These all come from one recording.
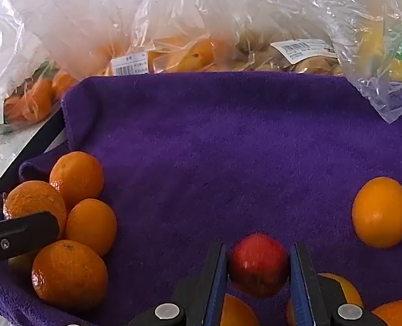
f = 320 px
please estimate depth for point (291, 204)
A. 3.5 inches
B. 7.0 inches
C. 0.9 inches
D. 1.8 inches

B

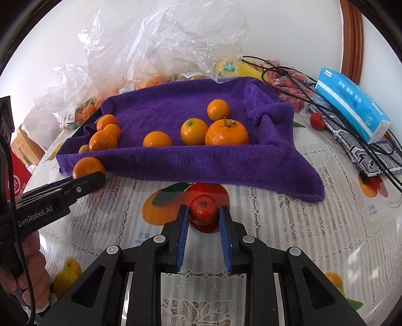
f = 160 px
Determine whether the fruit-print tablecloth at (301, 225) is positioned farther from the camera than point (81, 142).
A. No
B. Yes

A

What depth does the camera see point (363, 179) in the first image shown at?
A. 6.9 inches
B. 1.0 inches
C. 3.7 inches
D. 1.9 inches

A

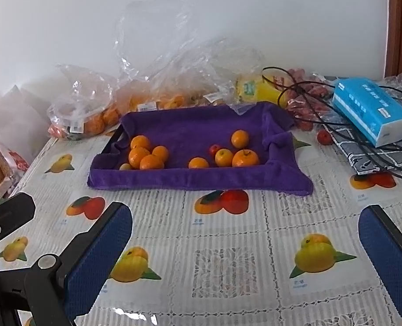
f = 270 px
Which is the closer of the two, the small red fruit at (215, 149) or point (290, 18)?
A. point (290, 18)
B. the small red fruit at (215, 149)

B

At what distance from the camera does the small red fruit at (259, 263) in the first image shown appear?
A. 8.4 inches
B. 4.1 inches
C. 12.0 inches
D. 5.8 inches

B

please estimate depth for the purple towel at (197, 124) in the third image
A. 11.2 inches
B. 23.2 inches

B

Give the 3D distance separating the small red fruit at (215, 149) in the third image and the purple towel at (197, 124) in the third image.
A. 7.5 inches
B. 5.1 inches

B

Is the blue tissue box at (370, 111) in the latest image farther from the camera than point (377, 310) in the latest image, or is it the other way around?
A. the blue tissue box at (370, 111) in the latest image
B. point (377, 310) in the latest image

A

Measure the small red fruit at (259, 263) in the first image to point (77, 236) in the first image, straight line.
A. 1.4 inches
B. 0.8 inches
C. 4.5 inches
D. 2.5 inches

C

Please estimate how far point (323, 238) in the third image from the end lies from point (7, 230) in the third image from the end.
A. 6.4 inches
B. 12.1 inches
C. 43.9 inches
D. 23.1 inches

A

